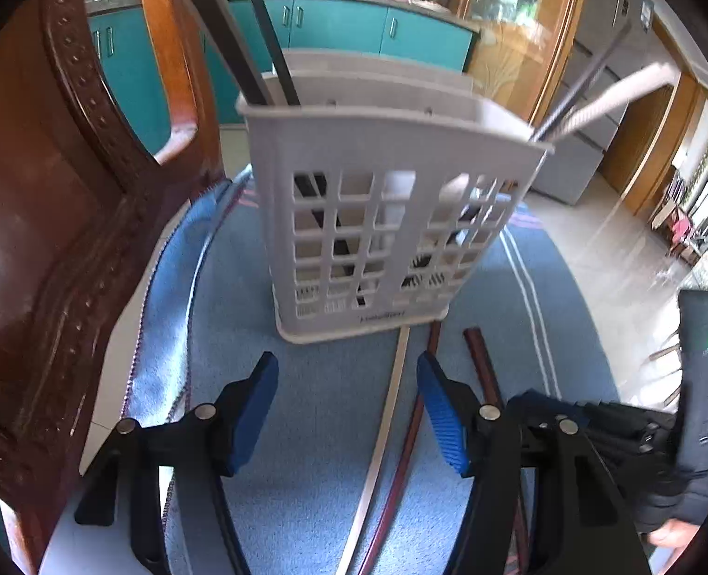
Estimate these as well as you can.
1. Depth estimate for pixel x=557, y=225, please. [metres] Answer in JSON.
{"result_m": 1.313}
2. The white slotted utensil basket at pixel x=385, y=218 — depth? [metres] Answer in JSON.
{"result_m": 0.133}
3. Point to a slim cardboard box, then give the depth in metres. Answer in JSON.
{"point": null, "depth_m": null}
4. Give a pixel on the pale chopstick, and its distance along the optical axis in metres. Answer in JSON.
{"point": [385, 432], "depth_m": 0.167}
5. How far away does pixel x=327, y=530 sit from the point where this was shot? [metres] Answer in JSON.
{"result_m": 0.123}
